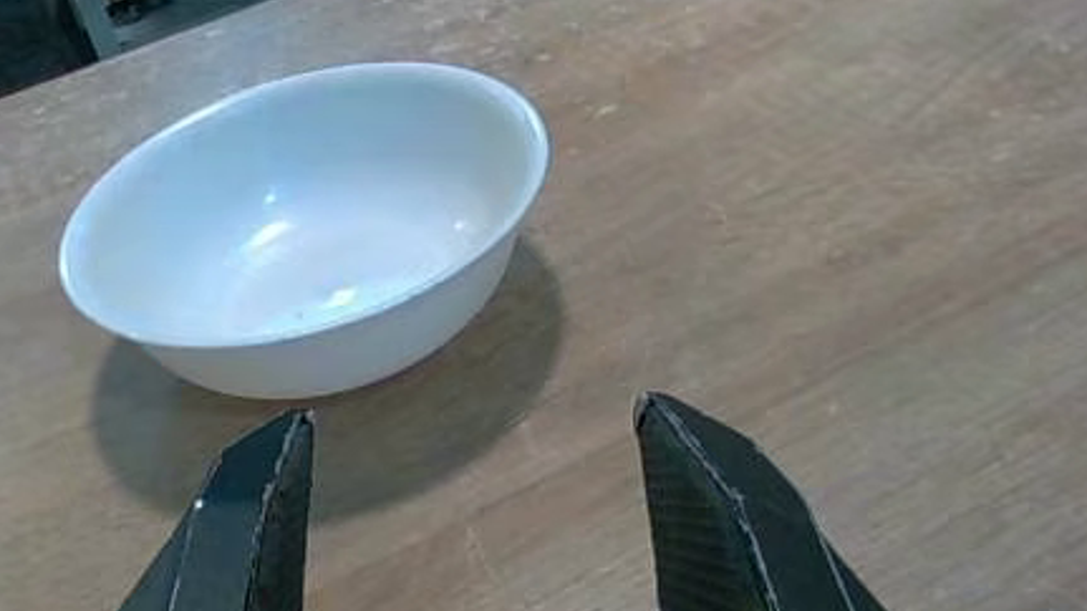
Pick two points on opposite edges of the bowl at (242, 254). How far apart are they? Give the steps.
Actual size ≈ 13.9 cm
Endpoints: (73, 303), (546, 168)
Size in pixels = sqrt((546 - 73)^2 + (303 - 168)^2) = 492 px
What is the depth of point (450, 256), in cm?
34.2
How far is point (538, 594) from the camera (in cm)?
23.7
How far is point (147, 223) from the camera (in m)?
0.348
